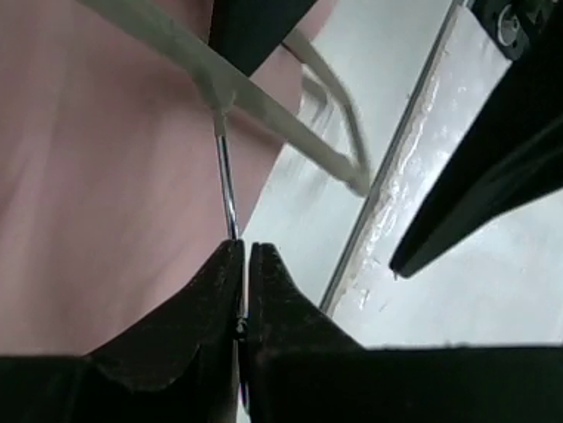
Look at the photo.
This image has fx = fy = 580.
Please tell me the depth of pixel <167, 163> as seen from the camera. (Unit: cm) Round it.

The depth is 23 centimeters.

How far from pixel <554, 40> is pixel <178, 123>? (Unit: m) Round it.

Roughly 0.15 meters.

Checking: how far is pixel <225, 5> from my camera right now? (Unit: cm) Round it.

Pixel <225, 5> sits about 17 centimeters away.

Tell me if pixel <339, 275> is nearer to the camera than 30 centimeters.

no

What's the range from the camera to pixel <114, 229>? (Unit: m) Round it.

Roughly 0.22 meters.

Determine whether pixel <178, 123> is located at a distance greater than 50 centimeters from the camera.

no

